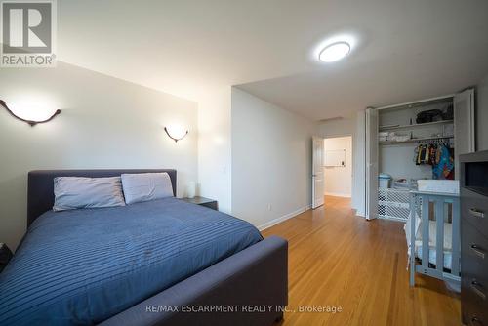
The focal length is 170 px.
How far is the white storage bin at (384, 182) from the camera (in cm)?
384.0
